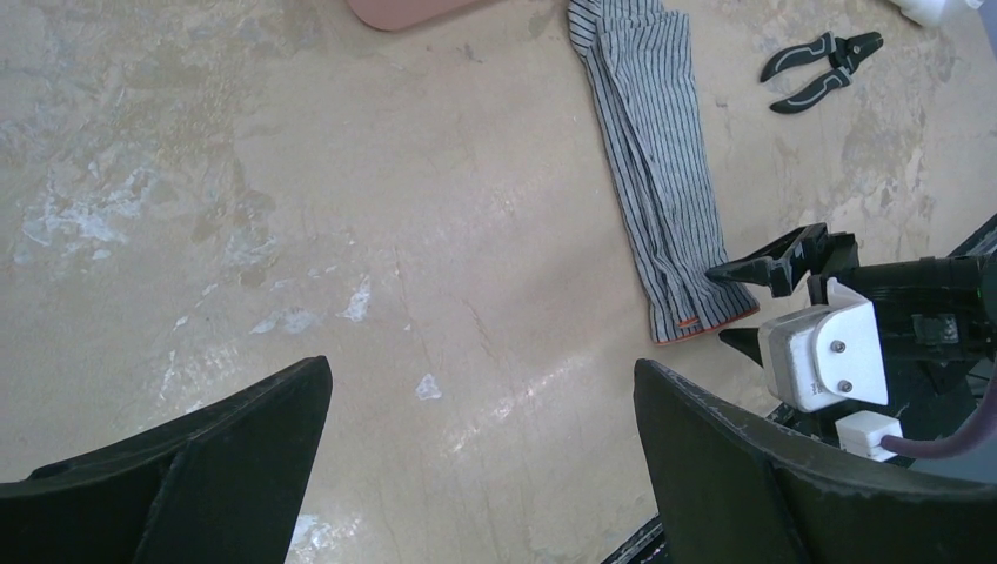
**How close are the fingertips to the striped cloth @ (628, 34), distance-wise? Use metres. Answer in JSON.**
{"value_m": 0.333}

